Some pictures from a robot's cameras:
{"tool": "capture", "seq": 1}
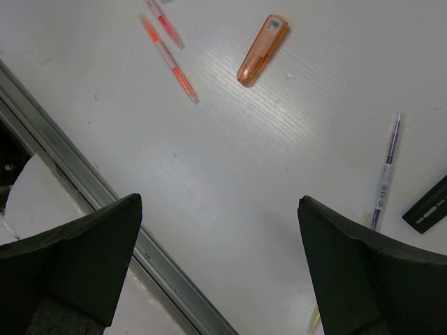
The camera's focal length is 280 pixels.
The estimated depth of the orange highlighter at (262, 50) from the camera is 0.317 meters.
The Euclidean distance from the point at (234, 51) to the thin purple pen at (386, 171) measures 0.223 meters.
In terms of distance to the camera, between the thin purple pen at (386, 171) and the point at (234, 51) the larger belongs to the point at (234, 51).
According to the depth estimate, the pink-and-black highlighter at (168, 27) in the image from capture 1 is 0.368 meters from the camera.
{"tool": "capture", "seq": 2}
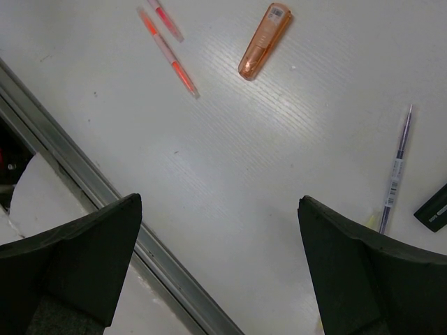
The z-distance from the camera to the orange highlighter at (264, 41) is 0.302 meters.
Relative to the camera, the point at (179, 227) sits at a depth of 0.364 meters.
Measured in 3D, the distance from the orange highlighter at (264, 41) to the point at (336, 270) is 0.270 meters.
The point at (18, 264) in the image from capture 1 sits 0.064 meters from the camera.
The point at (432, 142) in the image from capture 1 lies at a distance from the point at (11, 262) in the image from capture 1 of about 0.331 meters.
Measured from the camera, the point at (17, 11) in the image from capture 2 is 0.460 meters away.
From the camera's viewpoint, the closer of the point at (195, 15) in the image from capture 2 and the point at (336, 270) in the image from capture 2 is the point at (336, 270) in the image from capture 2.
